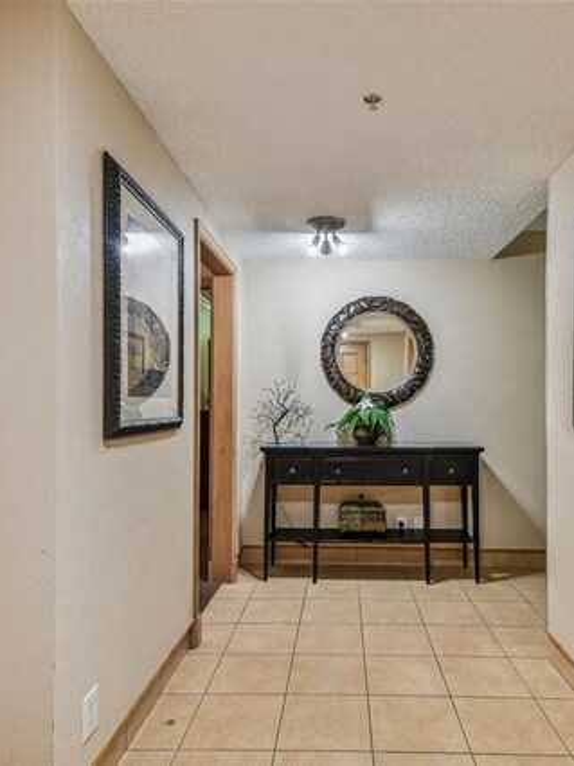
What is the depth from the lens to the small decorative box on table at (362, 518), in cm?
380.1
